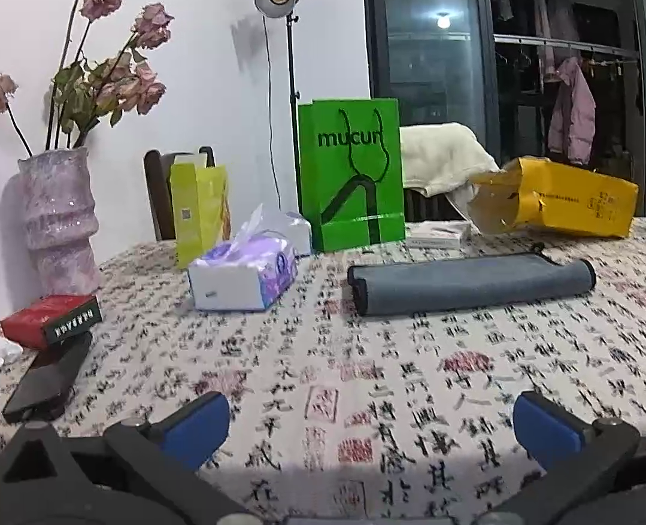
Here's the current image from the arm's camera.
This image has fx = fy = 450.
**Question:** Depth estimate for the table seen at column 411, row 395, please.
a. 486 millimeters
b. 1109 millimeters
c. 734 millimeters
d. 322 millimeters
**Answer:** d. 322 millimeters

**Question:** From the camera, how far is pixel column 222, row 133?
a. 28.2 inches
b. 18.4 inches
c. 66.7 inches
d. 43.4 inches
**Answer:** c. 66.7 inches

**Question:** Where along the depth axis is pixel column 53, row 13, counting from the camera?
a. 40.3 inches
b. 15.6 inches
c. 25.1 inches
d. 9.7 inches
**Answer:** c. 25.1 inches

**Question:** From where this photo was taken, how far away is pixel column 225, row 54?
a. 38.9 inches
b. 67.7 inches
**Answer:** b. 67.7 inches

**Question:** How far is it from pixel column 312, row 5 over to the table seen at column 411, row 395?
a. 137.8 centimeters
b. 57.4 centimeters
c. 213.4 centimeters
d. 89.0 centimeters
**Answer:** c. 213.4 centimeters

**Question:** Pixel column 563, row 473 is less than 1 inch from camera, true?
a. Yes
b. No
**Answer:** b. No

